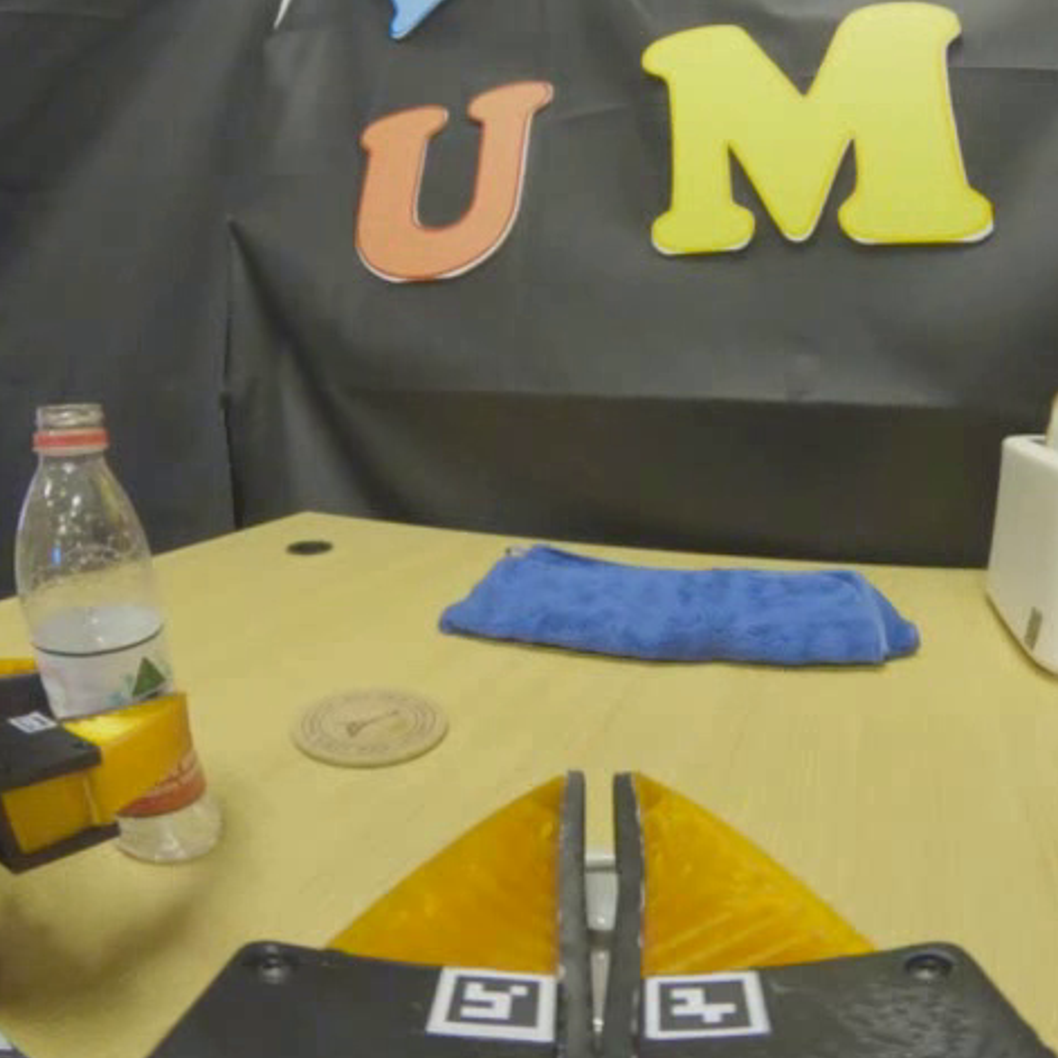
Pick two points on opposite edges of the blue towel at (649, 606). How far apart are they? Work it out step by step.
Physical size ≈ 35.4 cm
Opposite edges: (473, 592), (916, 629)
Apparent size = √((916 - 473)² + (629 - 592)²) = 445 px
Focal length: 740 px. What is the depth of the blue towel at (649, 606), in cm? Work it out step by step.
Depth = focal length · physical size / apparent size = 740 · 35.4 / 445 = 58.9 cm
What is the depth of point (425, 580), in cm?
70.6
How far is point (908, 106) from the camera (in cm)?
61.9
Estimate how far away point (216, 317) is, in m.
1.241
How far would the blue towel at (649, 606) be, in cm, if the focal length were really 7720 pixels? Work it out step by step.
Depth = focal length · physical size / apparent size = 7720 · 35.4 / 445 = 614.1 cm
